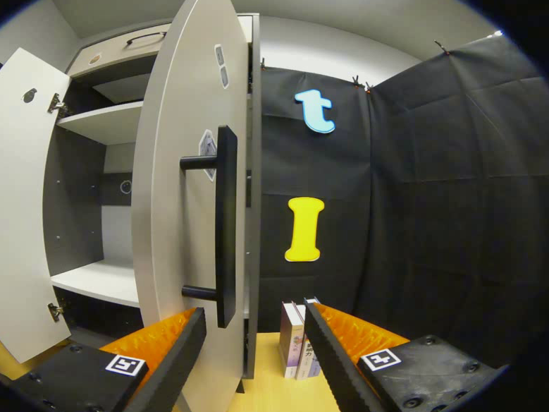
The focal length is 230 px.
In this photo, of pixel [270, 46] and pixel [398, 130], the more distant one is pixel [270, 46].
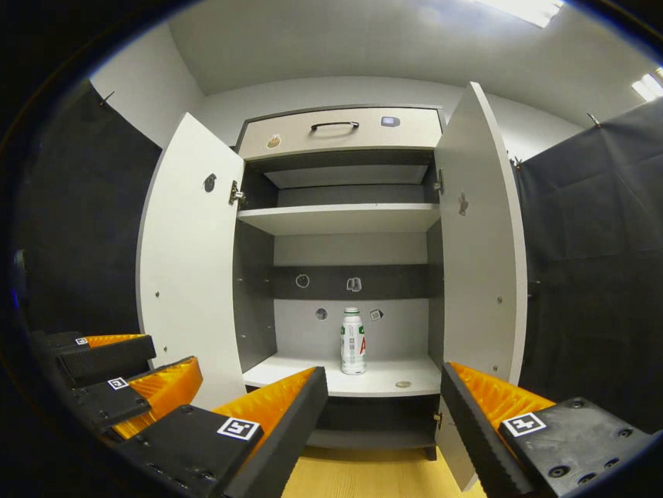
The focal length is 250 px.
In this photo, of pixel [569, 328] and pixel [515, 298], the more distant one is pixel [569, 328].
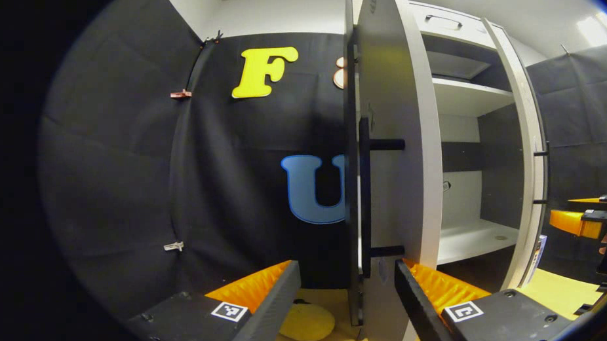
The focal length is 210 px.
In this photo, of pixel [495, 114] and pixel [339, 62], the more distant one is pixel [339, 62].
